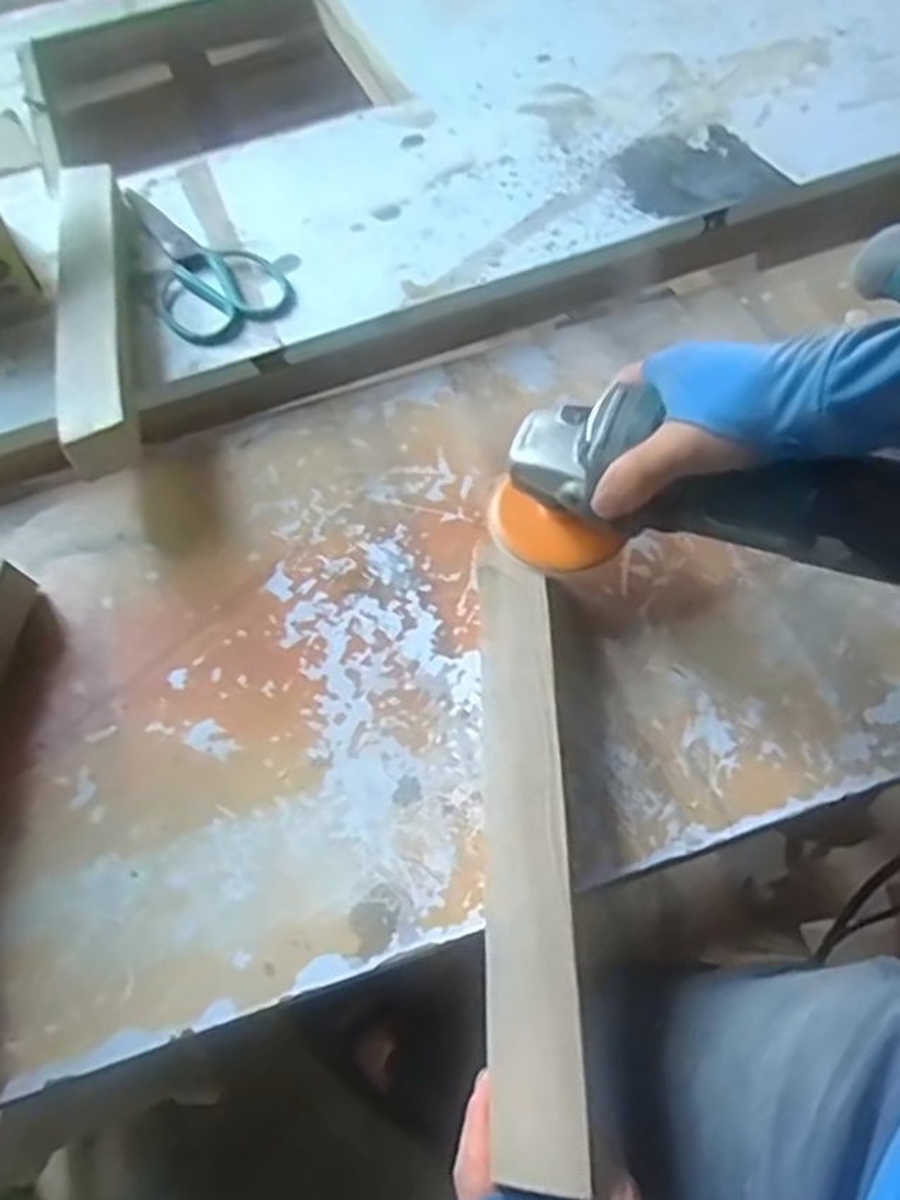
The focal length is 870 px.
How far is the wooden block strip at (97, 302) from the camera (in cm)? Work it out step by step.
Edges: (78, 168), (101, 475)
Actual size parallel to the image plane ≈ 24.8 cm
Size in the image = √((101 - 78)² + (475 - 168)²) = 308 px
Depth = focal length · actual size / size in the image = 870 · 24.8 / 308 = 70.1 cm
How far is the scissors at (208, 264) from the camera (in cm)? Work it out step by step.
Edges: (126, 203), (293, 289)
Actual size parallel to the image plane ≈ 16.2 cm
Size in the image = √((293 - 126)² + (289 - 203)²) = 188 px
Depth = focal length · actual size / size in the image = 870 · 16.2 / 188 = 75.0 cm
